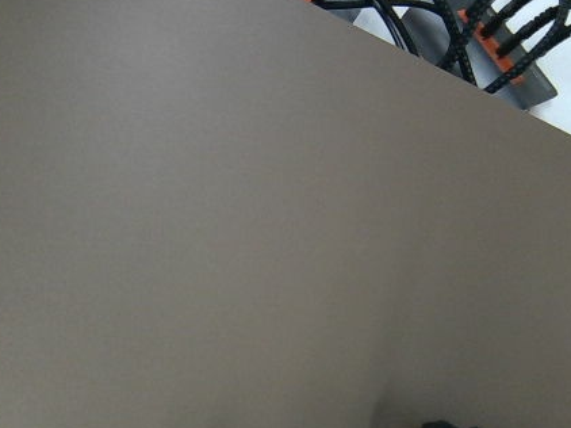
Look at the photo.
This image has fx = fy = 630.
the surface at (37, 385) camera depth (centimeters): 20
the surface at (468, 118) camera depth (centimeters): 30
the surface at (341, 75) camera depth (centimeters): 29
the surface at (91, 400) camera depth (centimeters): 21
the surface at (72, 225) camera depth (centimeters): 23
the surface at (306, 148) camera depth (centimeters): 27
